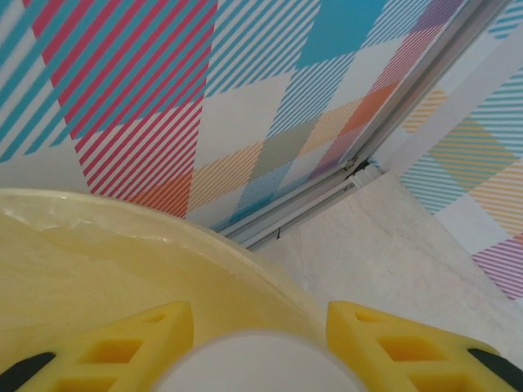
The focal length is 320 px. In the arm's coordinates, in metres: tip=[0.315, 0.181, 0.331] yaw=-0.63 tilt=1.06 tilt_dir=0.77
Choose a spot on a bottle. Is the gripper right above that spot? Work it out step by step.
Bottle: pixel (258, 368)
Where the gripper would land: (176, 383)
Error right in the image ~ -0.008 m, ignoring height (the point only appears right of the landing spot because of the viewpoint)
Error up in the image ~ -0.016 m, ignoring height (the point only appears above the landing spot because of the viewpoint)
Image right, in the arm's axes = (cos(yaw), sin(yaw)) = (cos(-0.63), sin(-0.63)) = (0.808, -0.589)
Image up, in the arm's axes = (-sin(yaw), cos(yaw)) = (0.589, 0.808)
Move = error right * image right + error up * image up = -0.008 * (0.808, -0.589) + (-0.016) * (0.589, 0.808) = (-0.016, -0.008) m
Target = tip + move = (0.315, 0.181) + (-0.016, -0.008) = (0.299, 0.173) m
Distance to move = sqrt((-0.016)**2 + (-0.008)**2) = 0.018 m
Lined up (within 0.02 m)? 0.018 < 0.02, so yes
